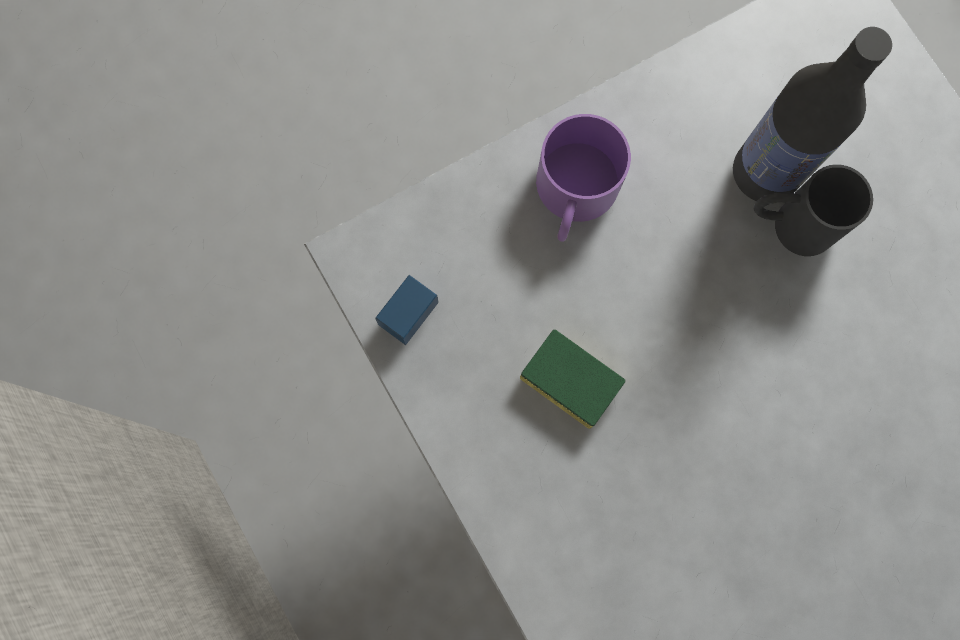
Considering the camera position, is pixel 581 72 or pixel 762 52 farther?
pixel 581 72

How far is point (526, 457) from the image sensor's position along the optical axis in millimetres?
1055

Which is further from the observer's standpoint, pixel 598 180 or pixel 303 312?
pixel 303 312

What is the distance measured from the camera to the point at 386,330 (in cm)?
107.3

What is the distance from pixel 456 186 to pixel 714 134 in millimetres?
292

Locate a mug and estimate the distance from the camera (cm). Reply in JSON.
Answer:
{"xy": [582, 168], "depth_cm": 111.4}

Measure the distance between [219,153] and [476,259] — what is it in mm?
922

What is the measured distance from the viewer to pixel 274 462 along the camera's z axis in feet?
5.72

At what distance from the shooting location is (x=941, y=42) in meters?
1.91

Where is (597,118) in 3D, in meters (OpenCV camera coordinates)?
(0.121, -0.207, 1.047)

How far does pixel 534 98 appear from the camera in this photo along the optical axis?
1881mm

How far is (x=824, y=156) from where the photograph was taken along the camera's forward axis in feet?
3.21

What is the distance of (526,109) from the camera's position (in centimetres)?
187.6

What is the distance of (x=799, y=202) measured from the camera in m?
1.02

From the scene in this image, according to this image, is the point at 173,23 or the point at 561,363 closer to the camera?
the point at 561,363

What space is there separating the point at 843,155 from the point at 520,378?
1.437ft

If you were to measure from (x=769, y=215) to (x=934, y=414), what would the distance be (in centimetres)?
27.1

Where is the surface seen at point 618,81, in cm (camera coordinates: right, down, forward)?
(15.5, -26.7, 113.9)
